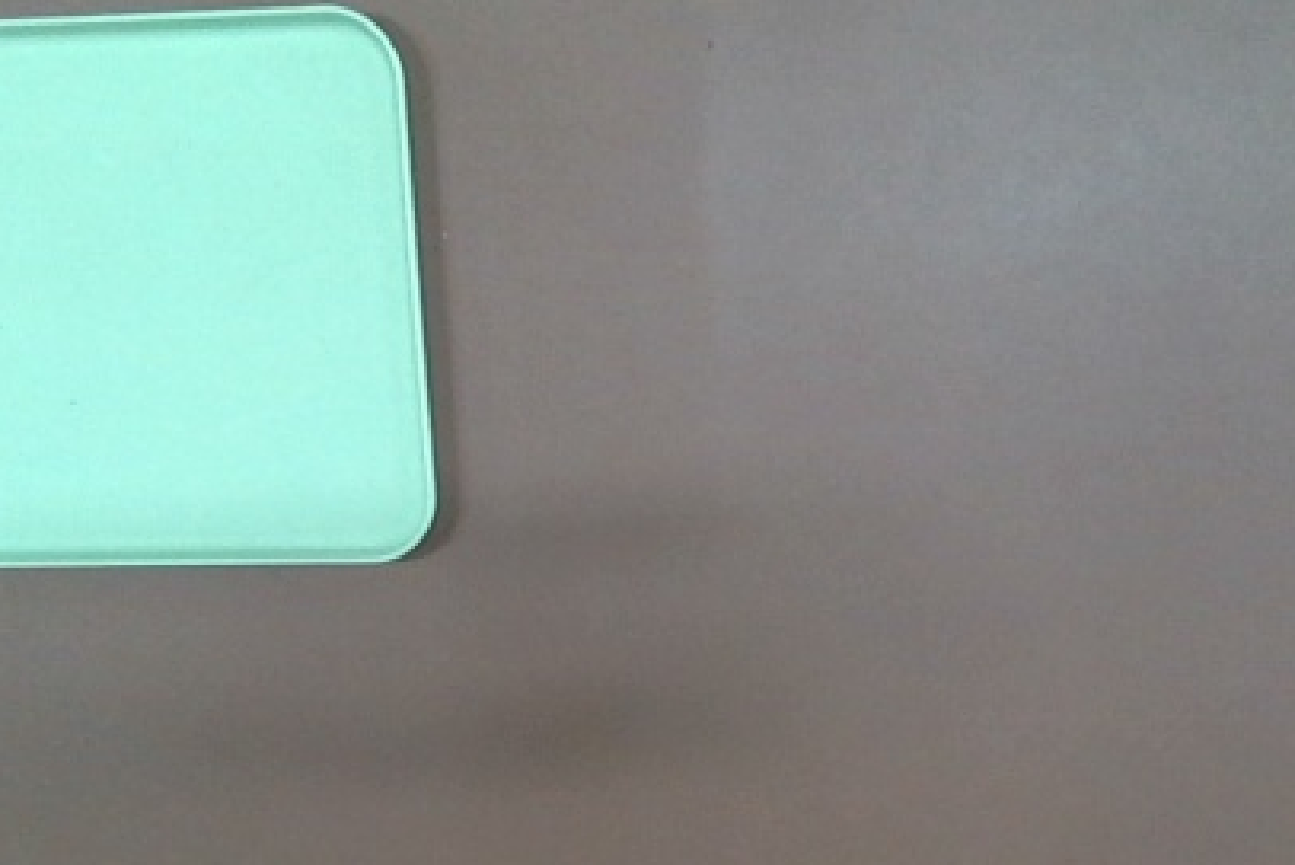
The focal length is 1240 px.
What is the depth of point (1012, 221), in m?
0.580
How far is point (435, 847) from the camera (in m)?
0.676
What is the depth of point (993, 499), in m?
0.611
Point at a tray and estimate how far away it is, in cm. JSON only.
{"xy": [71, 288], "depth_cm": 61.6}
